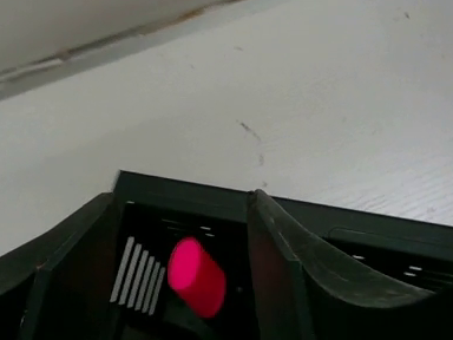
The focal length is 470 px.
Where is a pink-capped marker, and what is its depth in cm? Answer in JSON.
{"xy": [196, 275], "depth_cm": 20.3}
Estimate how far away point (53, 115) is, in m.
0.431
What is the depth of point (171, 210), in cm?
22.0
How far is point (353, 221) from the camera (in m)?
0.200
